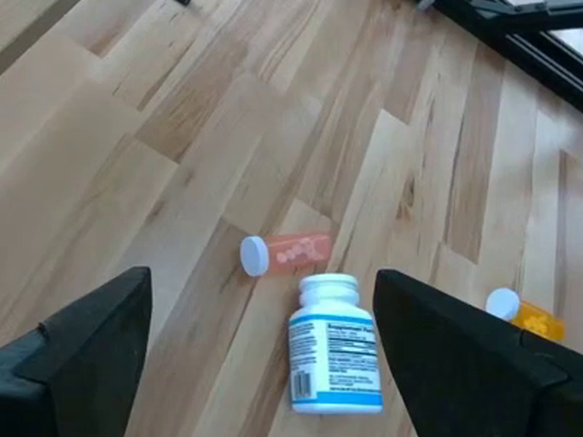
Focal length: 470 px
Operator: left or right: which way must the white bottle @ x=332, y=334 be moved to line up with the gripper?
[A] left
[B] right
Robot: [A]
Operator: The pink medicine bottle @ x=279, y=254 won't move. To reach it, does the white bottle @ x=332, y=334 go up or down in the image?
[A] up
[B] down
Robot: [A]
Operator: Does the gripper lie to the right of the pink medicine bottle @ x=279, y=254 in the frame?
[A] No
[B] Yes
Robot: [A]
